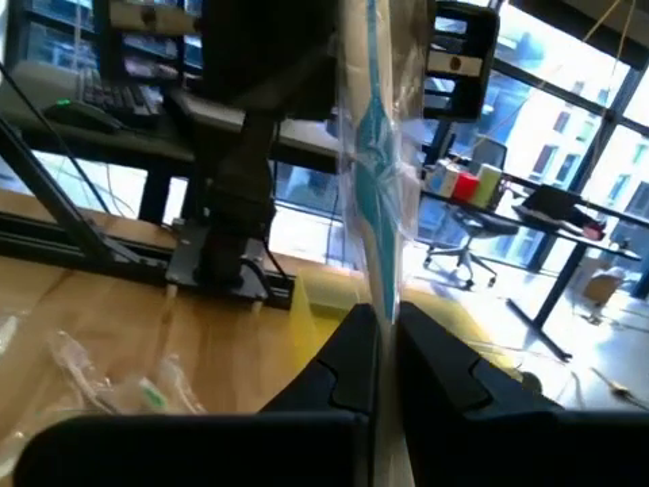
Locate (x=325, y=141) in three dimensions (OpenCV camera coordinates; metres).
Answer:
(0.003, -0.262, 1.125)

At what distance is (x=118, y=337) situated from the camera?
0.444 meters

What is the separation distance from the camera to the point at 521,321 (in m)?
3.140

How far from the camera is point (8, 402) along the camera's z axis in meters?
0.340

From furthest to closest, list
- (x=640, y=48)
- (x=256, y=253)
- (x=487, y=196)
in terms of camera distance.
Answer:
(x=640, y=48) → (x=487, y=196) → (x=256, y=253)

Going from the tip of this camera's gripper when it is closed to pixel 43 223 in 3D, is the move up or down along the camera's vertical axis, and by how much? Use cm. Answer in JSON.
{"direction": "up", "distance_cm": 4.3}

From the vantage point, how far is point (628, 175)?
4017mm

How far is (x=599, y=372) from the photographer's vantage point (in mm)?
2718

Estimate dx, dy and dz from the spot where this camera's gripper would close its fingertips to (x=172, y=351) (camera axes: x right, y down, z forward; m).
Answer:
(-0.170, 0.091, 0.344)

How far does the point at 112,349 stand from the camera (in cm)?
42.7

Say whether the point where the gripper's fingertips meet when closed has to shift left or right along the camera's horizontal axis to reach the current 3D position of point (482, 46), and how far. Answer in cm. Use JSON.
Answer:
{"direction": "right", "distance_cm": 6.4}

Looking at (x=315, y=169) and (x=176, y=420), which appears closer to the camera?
(x=176, y=420)

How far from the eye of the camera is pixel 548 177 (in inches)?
156.38

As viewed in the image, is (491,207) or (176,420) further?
(491,207)

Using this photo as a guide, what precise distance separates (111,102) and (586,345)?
10.959 feet

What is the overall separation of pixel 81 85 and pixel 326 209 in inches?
108.77

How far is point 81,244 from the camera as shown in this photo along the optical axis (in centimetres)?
52.0

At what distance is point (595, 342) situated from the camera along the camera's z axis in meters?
3.190

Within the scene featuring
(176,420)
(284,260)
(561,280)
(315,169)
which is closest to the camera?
(176,420)

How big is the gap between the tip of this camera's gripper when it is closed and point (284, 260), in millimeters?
607

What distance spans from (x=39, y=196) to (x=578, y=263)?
328.3cm

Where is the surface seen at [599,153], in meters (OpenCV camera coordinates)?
(2.545, -0.832, 3.893)

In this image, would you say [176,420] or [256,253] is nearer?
[176,420]

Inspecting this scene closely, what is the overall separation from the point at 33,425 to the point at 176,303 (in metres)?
0.215

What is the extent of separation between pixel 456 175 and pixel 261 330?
205.7cm

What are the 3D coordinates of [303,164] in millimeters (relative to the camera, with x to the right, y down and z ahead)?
(-50, -194, 1077)
